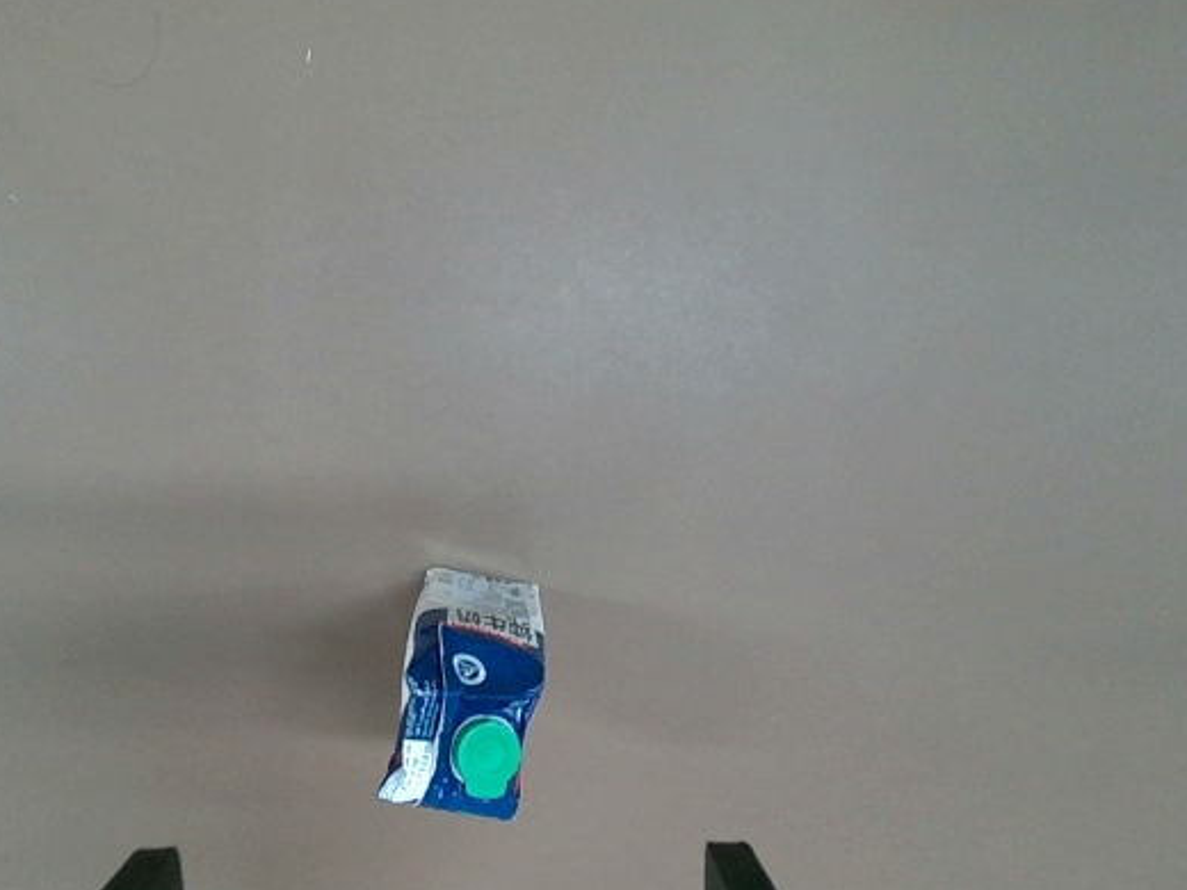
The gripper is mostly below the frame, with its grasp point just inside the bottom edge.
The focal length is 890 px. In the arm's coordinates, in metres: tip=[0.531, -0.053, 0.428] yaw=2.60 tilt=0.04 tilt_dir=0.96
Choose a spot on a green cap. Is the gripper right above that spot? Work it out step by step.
Green cap: at (485, 749)
Going straight down, the gripper lands at: (482, 524)
Offset right in the picture ≈ 0.002 m
Offset up in the picture ≈ -0.076 m
Picture right, in the arm's axes = (cos(yaw), sin(yaw)) = (cos(2.60), sin(2.60)) = (-0.857, 0.516)
Picture up, in the arm's axes = (-sin(yaw), cos(yaw)) = (-0.516, -0.857)
Move = offset right * picture right + offset up * picture up = 0.002 * (-0.857, 0.516) + (-0.076) * (-0.516, -0.857) = (0.038, 0.066) m
Goal = tip + move = (0.531, -0.053) + (0.038, 0.066) = (0.569, 0.013) m
Length of the move = sqrt(0.038^2 + 0.066^2) = 0.076 m
Lined up (within 0.02 m)? 0.076 >= 0.02, so no
